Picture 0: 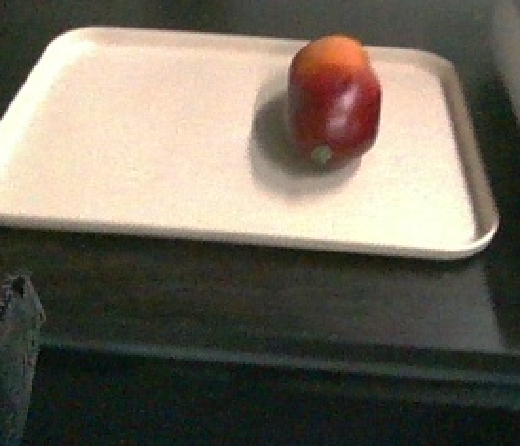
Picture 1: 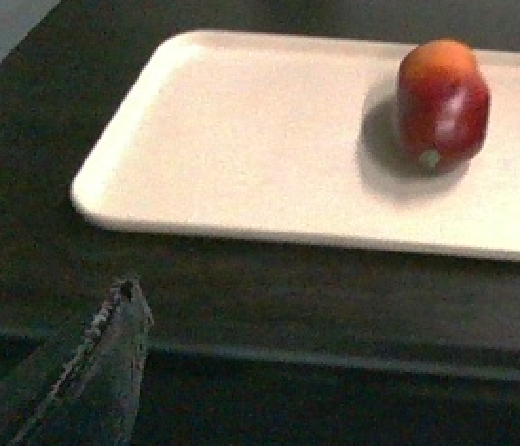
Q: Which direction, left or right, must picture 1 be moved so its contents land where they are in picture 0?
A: left
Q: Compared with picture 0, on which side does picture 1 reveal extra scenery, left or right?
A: left
